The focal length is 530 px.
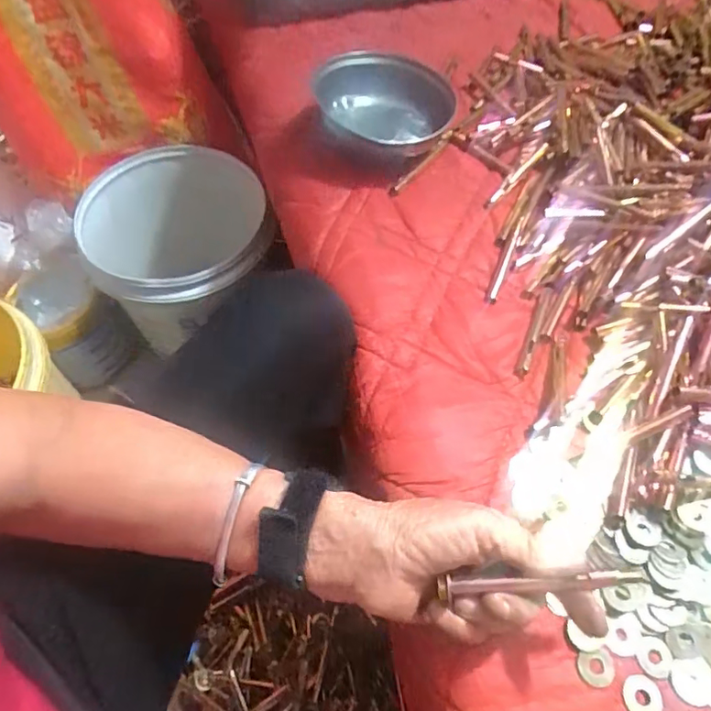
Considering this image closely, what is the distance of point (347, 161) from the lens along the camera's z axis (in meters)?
0.515

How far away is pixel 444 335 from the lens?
0.435m

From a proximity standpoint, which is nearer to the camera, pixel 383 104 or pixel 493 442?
pixel 493 442

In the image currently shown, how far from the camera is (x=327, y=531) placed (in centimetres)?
28.8

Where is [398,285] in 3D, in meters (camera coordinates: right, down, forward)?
(0.037, -0.060, 0.456)

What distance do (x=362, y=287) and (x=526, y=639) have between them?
0.943 ft

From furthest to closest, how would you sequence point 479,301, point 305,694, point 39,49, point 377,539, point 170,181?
point 170,181
point 39,49
point 305,694
point 479,301
point 377,539

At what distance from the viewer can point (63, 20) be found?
0.705 metres

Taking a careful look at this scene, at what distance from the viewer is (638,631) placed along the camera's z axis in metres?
0.322

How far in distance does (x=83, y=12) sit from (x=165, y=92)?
0.142 m

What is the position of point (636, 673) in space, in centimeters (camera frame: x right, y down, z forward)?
(16.5, 18.7, 31.3)

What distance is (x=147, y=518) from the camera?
30.2cm

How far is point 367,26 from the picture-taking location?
716 millimetres

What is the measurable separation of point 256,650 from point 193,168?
694 millimetres

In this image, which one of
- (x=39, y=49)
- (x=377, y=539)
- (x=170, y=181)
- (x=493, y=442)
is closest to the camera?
(x=377, y=539)

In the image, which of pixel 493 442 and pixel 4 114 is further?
pixel 4 114

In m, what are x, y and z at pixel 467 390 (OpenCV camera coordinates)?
(0.086, 0.027, 0.409)

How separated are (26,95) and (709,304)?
85.9 cm

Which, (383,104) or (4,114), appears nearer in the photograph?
(383,104)

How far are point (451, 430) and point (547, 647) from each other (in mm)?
146

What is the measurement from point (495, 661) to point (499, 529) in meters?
0.095

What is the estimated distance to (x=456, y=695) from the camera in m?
0.314

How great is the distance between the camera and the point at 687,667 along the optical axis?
0.316m
